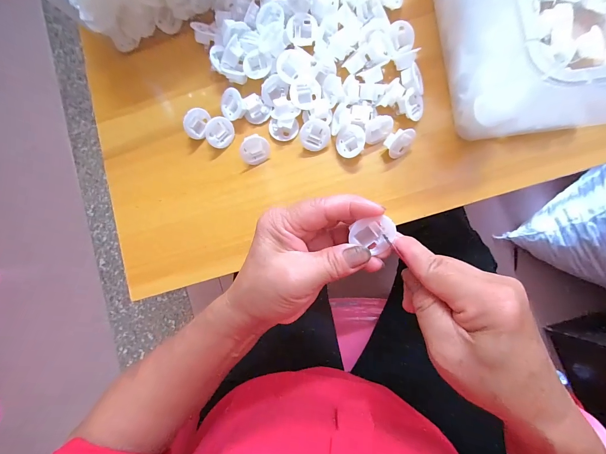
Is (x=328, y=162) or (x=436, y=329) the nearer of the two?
(x=436, y=329)

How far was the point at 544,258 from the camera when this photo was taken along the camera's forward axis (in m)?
0.70

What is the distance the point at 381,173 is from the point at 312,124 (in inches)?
3.63

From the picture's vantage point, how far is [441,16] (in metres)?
0.32

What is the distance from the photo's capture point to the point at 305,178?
313 millimetres

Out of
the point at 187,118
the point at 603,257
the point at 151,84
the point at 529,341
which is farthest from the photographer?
the point at 603,257

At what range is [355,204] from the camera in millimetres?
184

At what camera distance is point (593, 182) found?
0.63m

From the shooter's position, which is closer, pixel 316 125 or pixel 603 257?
pixel 316 125

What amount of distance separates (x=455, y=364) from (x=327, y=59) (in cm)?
30.7

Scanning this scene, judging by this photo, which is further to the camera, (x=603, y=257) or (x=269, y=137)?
(x=603, y=257)

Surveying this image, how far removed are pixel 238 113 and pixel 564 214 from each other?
30.52 inches

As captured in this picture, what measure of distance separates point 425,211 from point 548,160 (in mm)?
141

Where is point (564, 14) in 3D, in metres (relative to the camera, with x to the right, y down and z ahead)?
(0.271, -0.221, 0.292)

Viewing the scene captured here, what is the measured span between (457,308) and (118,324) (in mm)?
939

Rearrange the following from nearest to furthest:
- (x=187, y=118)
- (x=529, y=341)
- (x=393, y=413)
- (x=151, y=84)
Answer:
(x=529, y=341) → (x=393, y=413) → (x=187, y=118) → (x=151, y=84)

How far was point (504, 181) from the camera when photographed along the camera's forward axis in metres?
0.30

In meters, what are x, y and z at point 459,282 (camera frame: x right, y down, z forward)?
(0.093, 0.033, 0.166)

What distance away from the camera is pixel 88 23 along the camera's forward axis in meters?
0.30

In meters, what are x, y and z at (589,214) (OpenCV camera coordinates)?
(0.621, -0.028, 0.609)

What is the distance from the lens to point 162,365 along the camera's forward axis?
0.744ft

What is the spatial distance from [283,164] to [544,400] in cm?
27.8

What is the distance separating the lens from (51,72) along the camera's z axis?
946 mm
